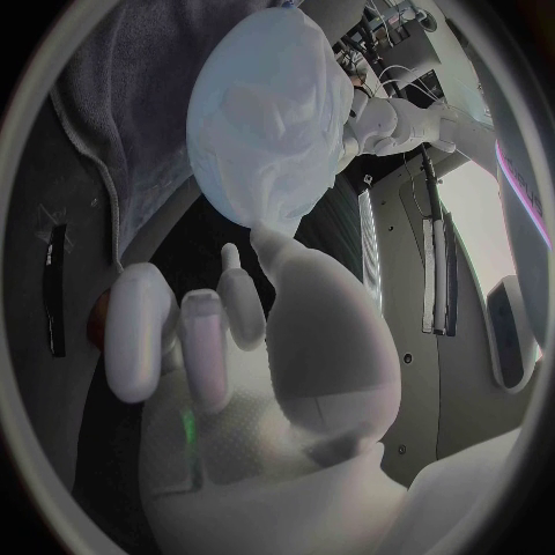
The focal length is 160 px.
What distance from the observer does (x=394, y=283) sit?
4.019ft

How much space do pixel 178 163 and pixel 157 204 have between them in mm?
58

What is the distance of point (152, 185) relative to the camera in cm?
14.8

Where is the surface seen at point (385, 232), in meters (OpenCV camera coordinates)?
(1.335, -0.421, 1.533)

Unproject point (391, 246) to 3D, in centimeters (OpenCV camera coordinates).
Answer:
(129.4, -26.6, 139.9)

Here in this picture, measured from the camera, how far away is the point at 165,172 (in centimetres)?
16.2

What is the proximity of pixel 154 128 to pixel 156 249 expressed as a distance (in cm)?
24.6

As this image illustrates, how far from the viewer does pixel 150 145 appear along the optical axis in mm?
106

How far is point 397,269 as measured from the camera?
1.25m

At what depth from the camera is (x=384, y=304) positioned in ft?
4.09

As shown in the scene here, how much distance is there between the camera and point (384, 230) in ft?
5.10

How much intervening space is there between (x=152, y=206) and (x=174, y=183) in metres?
0.05

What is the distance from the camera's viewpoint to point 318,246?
48.29 inches

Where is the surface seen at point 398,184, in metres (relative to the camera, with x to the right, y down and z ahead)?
(1.709, -1.015, 1.568)

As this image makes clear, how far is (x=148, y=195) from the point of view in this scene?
0.15 m
